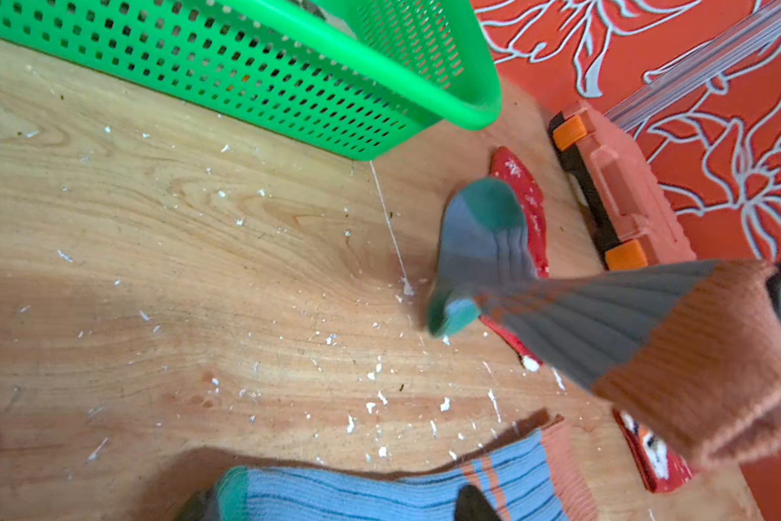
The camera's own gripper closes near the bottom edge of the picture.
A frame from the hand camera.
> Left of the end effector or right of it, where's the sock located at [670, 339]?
right
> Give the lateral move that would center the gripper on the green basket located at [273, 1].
left: 0.9 inches
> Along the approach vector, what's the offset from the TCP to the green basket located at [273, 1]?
5.4 inches
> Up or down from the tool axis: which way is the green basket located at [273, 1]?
up
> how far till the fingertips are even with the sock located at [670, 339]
2.3 inches
